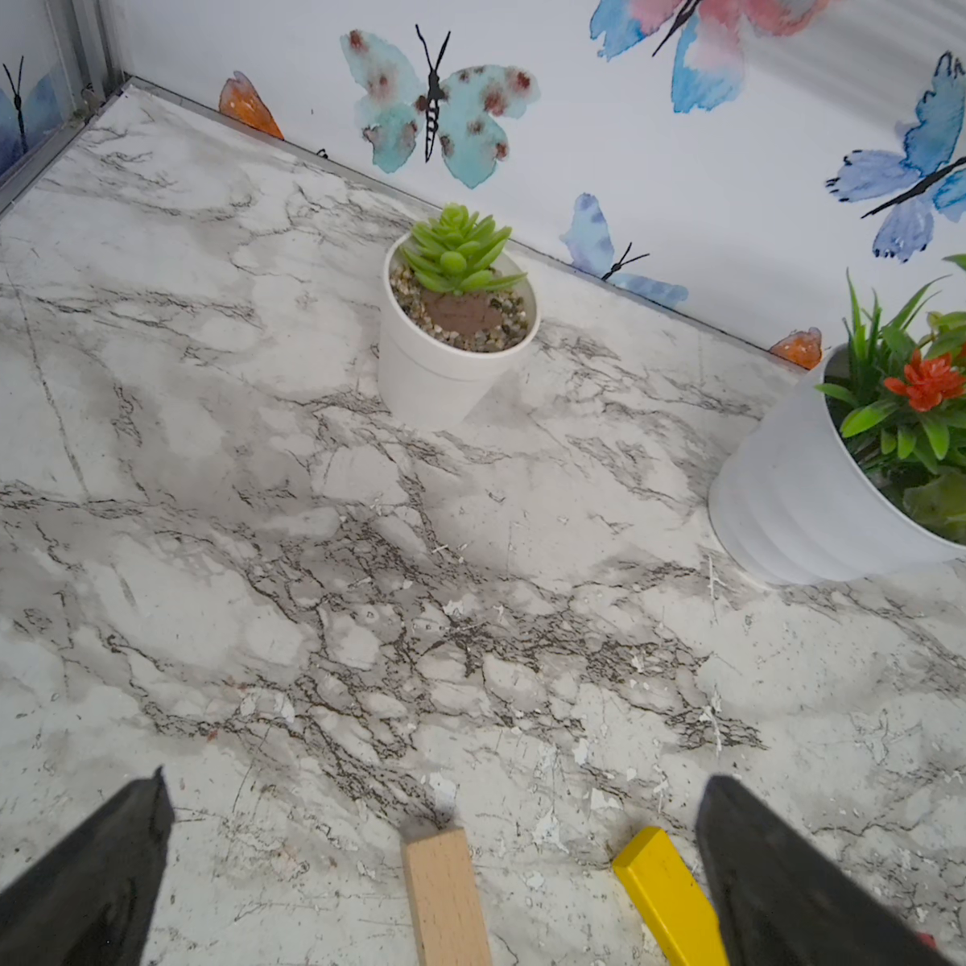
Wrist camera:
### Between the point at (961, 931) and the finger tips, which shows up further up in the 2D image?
the finger tips

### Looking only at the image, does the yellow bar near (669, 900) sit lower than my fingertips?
yep

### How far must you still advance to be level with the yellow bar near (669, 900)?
3.6 inches

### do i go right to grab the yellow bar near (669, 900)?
yep

